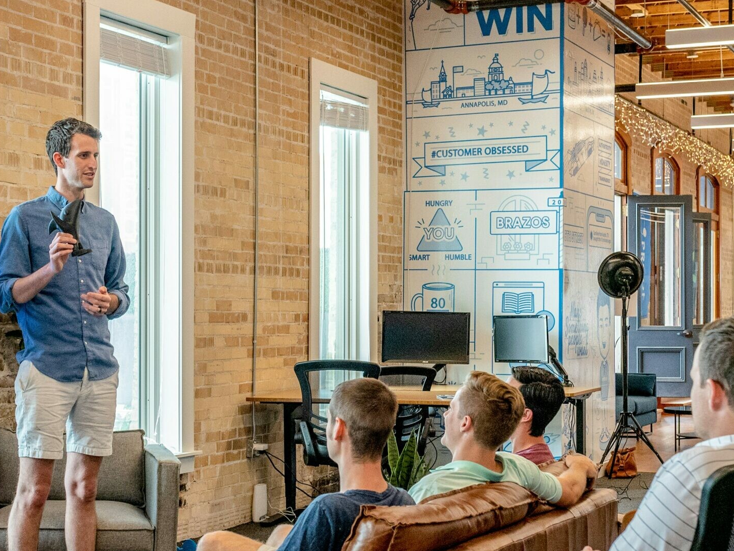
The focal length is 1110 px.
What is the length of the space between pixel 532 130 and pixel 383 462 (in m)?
3.25

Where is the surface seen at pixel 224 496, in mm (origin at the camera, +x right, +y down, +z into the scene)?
(-893, 1387, 6947)

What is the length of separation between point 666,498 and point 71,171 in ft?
10.0

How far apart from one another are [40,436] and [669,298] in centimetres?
1180

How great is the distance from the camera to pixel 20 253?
14.7 ft

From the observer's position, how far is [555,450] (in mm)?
8466

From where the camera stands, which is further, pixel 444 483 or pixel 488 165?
pixel 488 165

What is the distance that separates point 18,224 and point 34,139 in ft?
3.47

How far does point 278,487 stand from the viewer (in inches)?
296

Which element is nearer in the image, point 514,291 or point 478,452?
point 478,452

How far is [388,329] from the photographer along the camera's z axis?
8.26m

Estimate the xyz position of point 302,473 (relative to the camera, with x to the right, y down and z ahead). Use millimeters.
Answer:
(-451, 1382, 7750)

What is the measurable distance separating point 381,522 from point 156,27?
14.2 ft

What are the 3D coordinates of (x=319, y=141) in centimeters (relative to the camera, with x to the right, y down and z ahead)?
(-34, -96, 799)

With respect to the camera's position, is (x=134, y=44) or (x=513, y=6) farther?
(x=513, y=6)

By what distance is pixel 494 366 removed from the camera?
878cm

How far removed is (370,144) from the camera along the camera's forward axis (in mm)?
8659

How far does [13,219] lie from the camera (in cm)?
449

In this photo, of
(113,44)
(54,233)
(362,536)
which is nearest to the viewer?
(362,536)

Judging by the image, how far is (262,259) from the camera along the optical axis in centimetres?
730

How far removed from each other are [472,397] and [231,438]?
3.71m

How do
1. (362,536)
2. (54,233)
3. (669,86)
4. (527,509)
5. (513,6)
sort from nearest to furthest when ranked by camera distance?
(362,536)
(527,509)
(54,233)
(513,6)
(669,86)

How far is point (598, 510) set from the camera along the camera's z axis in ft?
12.3
